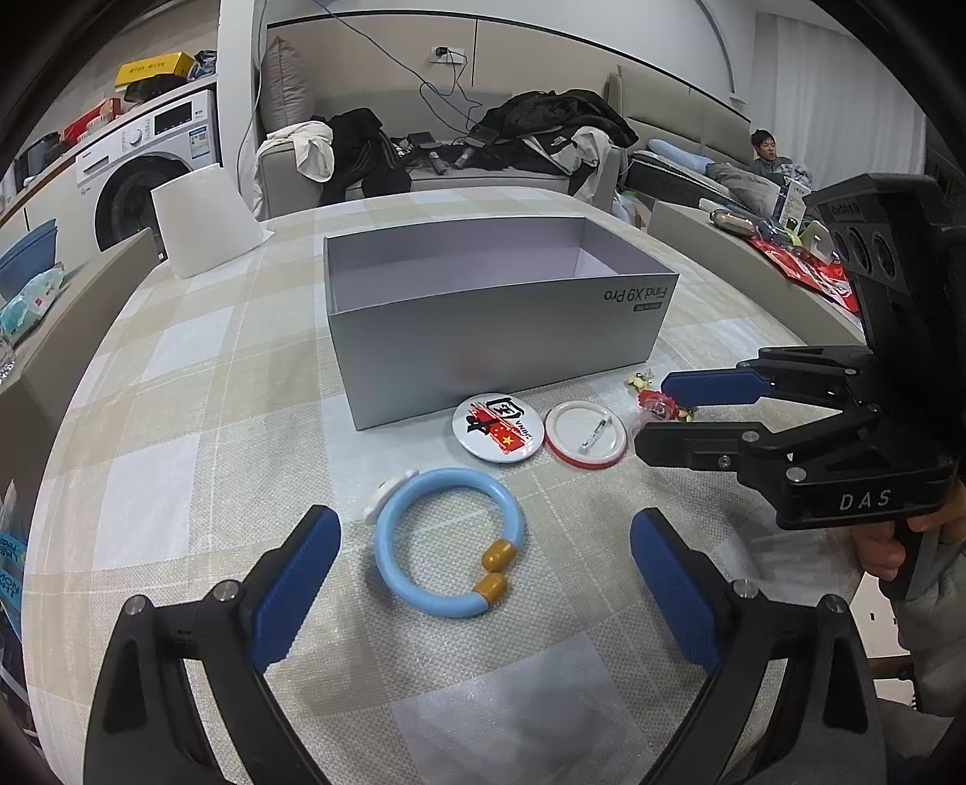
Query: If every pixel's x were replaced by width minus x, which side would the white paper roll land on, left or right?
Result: Right
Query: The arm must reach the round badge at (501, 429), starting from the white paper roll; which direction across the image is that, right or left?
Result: Right
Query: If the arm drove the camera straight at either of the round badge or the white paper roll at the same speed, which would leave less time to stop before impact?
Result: The round badge
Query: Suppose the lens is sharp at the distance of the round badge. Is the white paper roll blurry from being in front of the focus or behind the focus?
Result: Behind the focus
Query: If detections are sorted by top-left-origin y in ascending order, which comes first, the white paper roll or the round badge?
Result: The white paper roll
